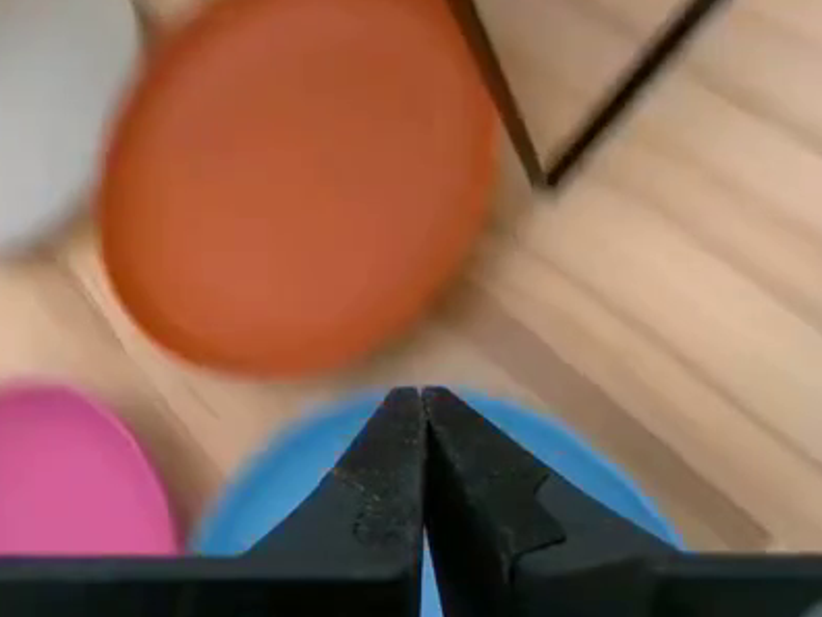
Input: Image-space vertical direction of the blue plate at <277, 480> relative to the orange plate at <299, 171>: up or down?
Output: Down
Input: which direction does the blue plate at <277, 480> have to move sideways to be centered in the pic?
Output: Right
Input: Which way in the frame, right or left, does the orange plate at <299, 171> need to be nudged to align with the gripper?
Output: Right
